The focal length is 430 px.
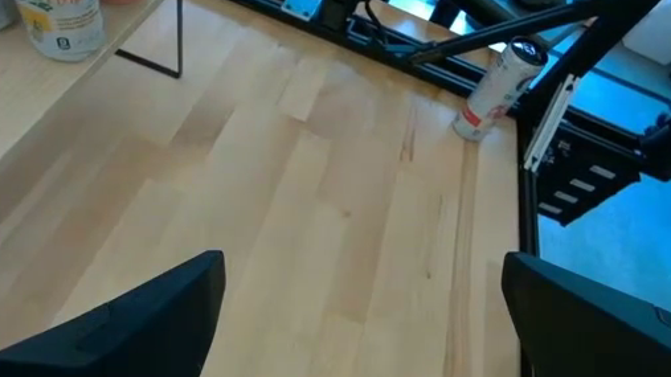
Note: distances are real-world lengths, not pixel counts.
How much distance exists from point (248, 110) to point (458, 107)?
0.347m

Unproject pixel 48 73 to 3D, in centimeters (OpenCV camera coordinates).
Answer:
(-23.3, -9.3, 33.8)

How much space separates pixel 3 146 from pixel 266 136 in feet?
0.994

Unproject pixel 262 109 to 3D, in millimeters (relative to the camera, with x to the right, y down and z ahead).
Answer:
(-99, -108, 581)

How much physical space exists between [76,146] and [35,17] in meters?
0.190

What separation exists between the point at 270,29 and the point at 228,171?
0.933 feet

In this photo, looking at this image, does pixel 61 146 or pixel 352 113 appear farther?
pixel 352 113

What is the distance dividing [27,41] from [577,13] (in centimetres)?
64.1

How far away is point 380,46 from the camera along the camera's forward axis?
2.307 feet

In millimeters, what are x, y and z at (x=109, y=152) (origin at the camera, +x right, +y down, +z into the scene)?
(-257, -40, 477)

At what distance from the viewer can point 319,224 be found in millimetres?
509

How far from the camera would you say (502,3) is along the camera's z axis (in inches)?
31.94

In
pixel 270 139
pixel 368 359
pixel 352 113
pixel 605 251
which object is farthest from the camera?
pixel 605 251

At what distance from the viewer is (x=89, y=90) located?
0.515 metres

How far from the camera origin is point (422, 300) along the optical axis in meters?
0.495

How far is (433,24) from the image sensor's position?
0.819 metres

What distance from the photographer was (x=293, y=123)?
1.915 feet

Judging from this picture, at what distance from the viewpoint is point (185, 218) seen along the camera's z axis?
46.2 centimetres

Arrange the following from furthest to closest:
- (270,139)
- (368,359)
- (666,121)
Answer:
(666,121) > (270,139) > (368,359)

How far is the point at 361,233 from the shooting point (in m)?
0.520

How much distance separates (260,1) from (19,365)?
28.34 inches

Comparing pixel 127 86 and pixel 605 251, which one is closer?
pixel 127 86
